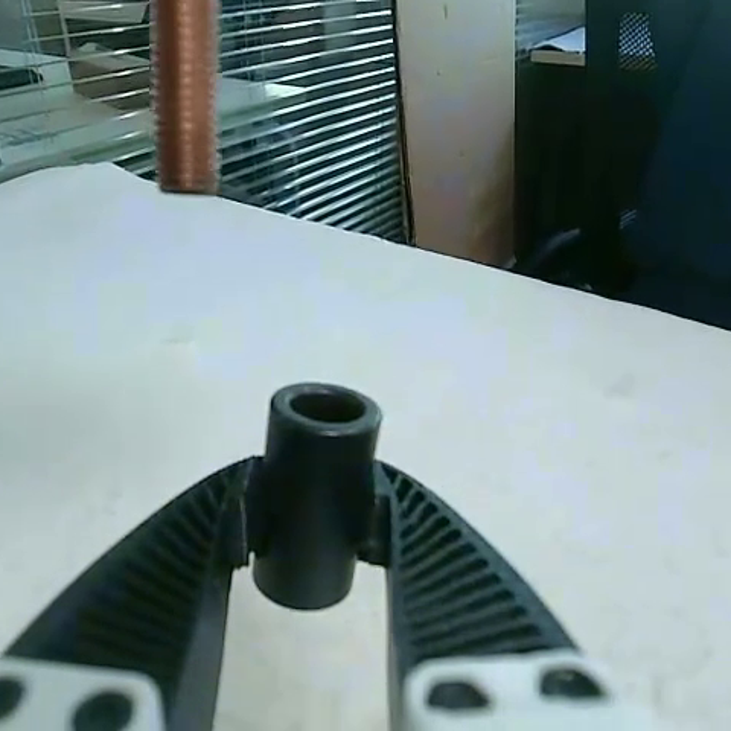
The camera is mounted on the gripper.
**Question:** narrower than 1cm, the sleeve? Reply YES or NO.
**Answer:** NO

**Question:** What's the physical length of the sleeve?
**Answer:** 4.3cm

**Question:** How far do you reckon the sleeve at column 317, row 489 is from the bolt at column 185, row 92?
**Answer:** 6.7cm

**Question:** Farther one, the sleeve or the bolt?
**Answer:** the sleeve

